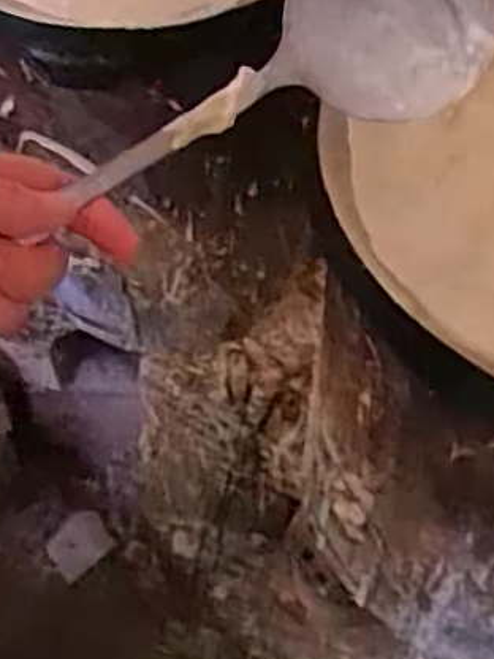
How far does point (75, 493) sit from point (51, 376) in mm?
277

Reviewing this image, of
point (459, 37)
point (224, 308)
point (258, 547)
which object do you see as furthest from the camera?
point (258, 547)

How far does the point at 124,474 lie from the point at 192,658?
0.807 feet

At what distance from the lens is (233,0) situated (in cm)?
67.6

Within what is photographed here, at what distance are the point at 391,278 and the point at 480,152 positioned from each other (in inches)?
4.45

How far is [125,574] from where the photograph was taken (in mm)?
1350

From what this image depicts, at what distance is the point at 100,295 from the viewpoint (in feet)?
3.30

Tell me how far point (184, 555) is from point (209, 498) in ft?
0.34

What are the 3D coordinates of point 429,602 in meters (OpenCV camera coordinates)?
(0.148, 0.219, 0.826)

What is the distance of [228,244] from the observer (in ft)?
3.00

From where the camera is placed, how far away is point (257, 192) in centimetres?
87.2

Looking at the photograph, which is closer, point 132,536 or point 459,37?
point 459,37

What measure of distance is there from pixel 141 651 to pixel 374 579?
0.55 m

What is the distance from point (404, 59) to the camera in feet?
1.47

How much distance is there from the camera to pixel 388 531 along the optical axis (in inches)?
30.48

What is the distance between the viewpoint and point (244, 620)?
4.064 ft

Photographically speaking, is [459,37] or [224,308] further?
[224,308]

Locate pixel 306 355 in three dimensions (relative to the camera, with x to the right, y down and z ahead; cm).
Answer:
(6.3, 2.5, 104.6)

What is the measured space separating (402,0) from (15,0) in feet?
1.17

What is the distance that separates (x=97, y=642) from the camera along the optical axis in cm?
132.6

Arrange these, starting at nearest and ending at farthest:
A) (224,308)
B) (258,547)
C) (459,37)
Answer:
(459,37) < (224,308) < (258,547)

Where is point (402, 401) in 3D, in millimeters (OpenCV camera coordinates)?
(99, 43, 621)

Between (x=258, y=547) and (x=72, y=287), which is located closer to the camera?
(x=72, y=287)
